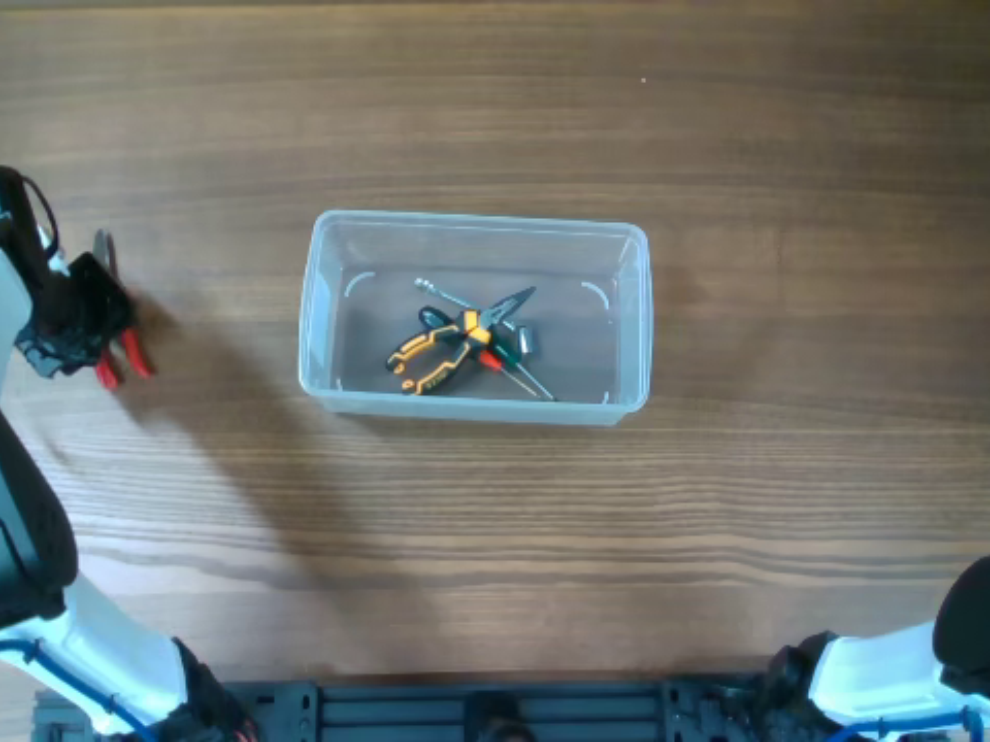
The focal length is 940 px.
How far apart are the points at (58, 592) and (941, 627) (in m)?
0.474
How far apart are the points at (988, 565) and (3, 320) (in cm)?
59.1
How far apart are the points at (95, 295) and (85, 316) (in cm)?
3.3
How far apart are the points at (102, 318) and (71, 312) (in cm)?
5.0
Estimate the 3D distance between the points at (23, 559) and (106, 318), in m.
0.382
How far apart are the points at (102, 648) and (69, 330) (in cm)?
30.4
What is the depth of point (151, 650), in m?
0.661
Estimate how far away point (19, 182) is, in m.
0.752
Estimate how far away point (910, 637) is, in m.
0.581
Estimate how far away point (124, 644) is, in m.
0.618
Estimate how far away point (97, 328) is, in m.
0.817
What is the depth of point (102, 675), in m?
0.592
